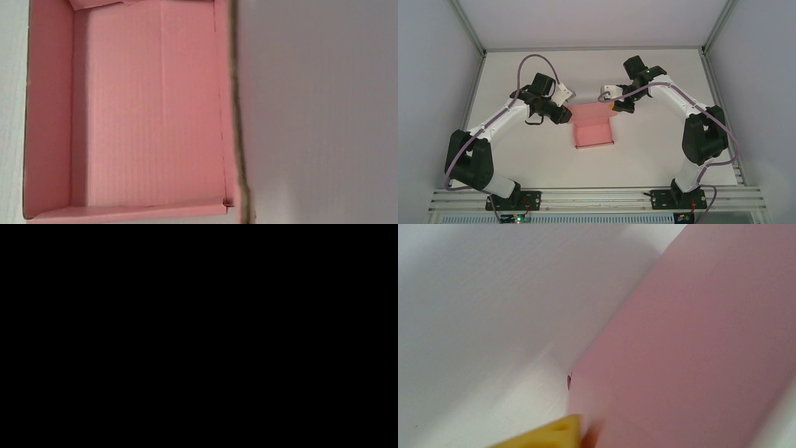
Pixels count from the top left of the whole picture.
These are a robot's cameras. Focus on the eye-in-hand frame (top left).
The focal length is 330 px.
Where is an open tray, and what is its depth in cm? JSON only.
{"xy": [134, 93], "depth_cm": 21.8}
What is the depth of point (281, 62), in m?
0.226
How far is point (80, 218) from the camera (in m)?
0.177
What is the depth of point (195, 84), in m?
0.221
